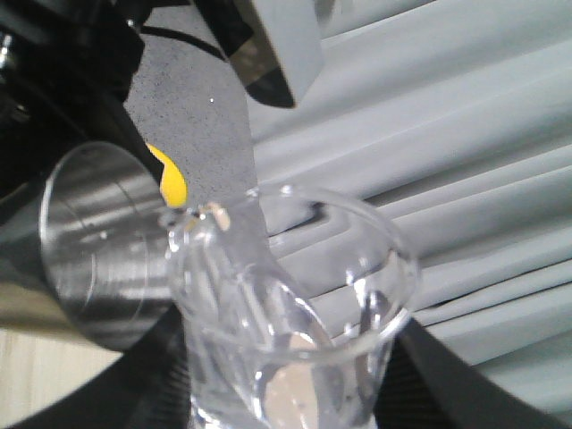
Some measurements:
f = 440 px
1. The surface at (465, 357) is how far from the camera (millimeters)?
About 555 millimeters from the camera.
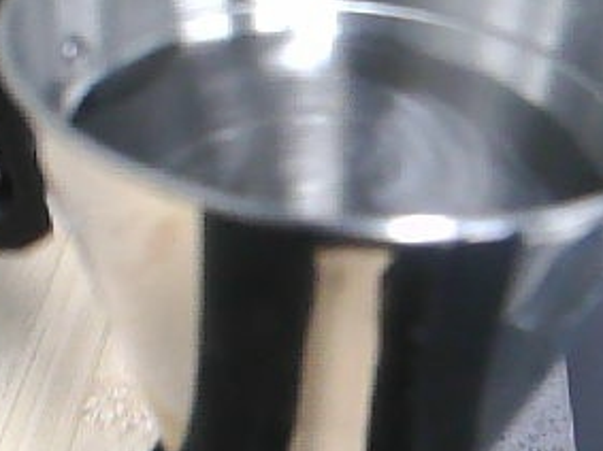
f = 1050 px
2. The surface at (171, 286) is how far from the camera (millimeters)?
About 63 millimeters from the camera.
